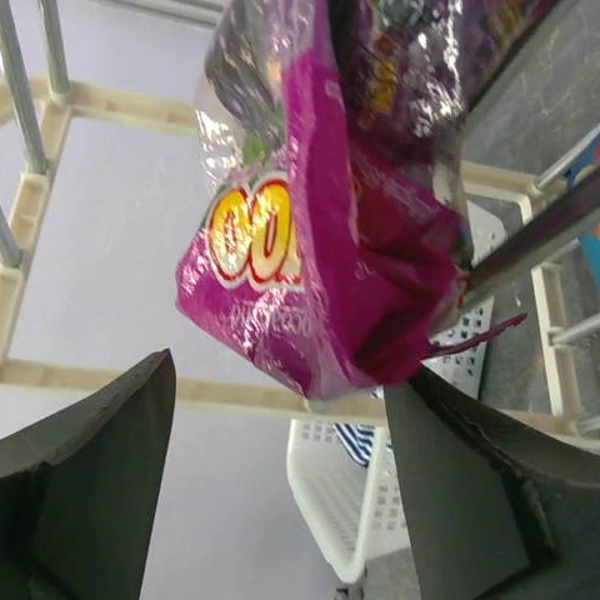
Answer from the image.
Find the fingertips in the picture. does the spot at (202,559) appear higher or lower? lower
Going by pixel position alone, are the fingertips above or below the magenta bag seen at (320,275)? below
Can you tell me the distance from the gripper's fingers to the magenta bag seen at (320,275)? approx. 54 mm
